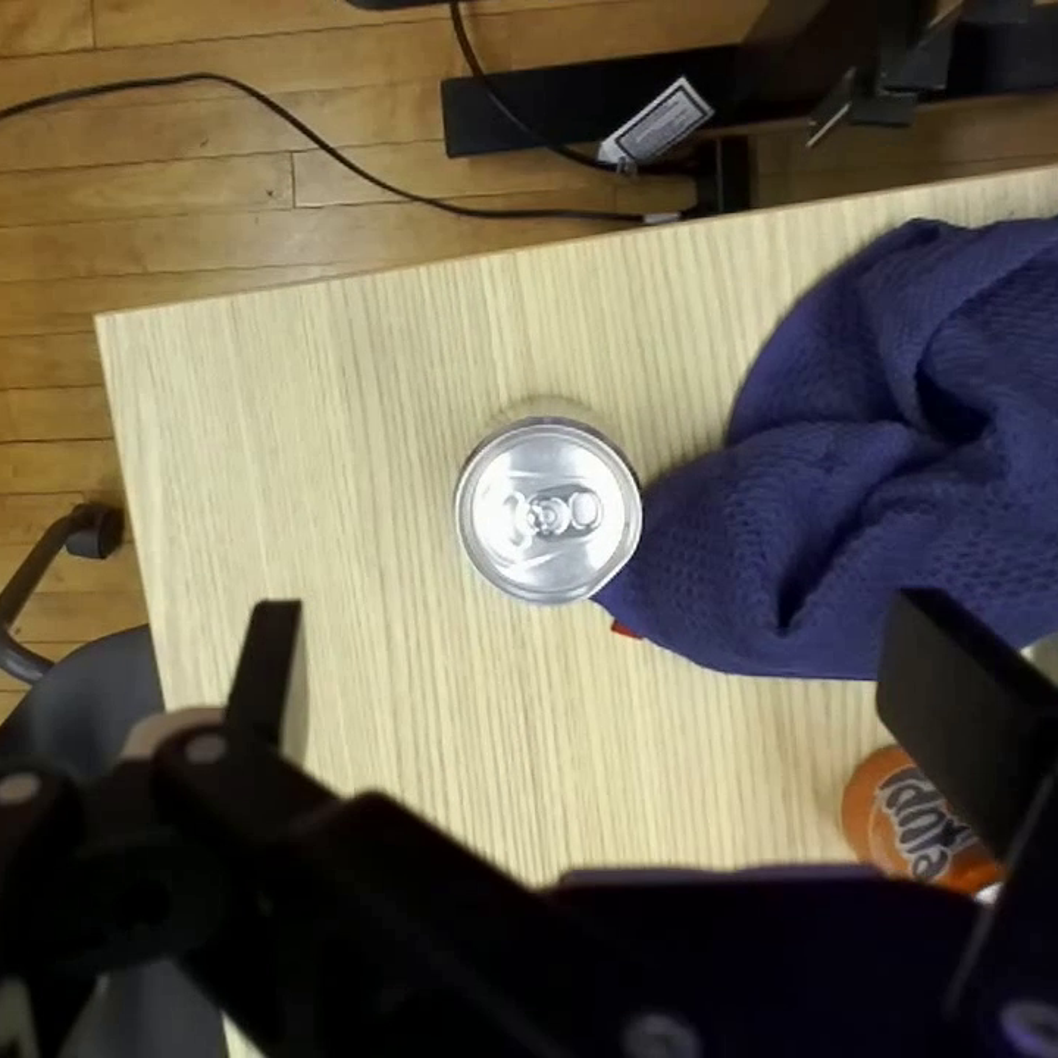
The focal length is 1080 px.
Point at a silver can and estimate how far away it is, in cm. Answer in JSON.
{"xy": [550, 512], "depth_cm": 32.7}
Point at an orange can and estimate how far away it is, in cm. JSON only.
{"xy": [908, 835], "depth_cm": 37.9}
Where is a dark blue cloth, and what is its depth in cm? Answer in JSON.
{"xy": [954, 457], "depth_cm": 35.1}
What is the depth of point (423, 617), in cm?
43.7
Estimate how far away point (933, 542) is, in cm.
34.9
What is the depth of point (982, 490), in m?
0.340
